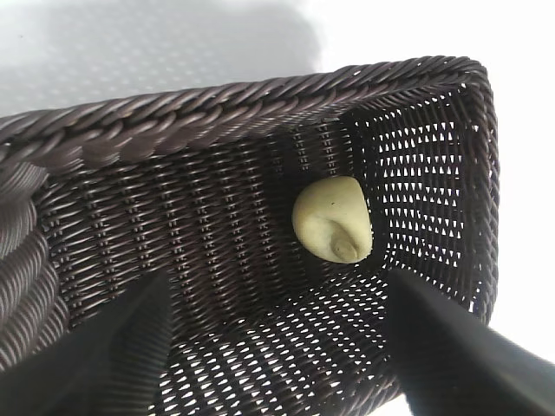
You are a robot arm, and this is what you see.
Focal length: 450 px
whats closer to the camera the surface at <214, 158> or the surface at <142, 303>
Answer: The surface at <142, 303> is in front.
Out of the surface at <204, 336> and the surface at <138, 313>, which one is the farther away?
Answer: The surface at <204, 336>.
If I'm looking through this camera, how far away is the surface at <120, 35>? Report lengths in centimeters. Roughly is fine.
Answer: 25 cm.
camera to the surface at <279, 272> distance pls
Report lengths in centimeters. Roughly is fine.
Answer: Depth: 31 cm.
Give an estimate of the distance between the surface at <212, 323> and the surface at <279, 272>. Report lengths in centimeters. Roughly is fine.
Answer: 6 cm or so.
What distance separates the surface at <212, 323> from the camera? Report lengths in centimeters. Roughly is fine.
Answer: Approximately 29 cm.
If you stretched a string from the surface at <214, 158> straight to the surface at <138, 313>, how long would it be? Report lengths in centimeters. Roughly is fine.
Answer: Looks like 19 cm.
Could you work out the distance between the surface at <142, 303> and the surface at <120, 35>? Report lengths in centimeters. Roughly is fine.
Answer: Somewhere around 20 cm.
